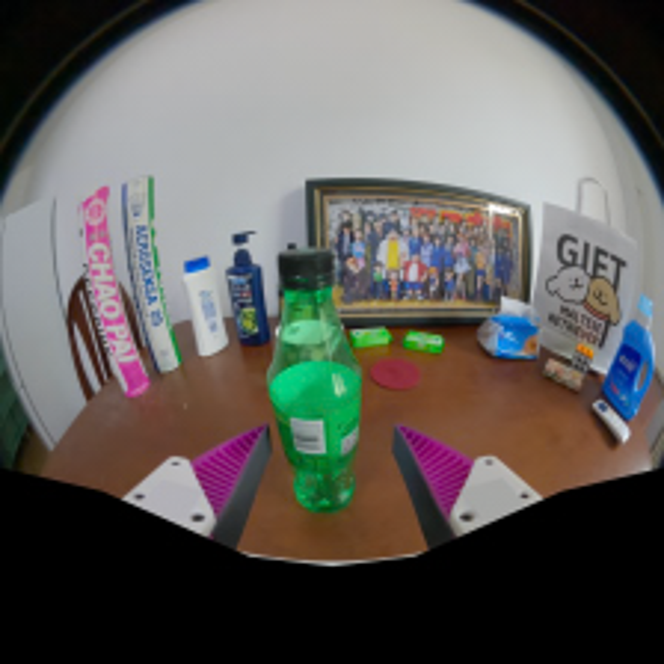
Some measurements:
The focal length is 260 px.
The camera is 26.7 centimeters above the table.
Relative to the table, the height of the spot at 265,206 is 30.2 centimeters.
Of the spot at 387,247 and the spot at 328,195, the spot at 328,195 is higher.
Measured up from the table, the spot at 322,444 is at 12.9 centimeters.
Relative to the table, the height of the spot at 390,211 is 27.6 centimeters.
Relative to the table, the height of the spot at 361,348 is 0.0 centimeters.
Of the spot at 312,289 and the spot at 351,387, the spot at 312,289 is higher.
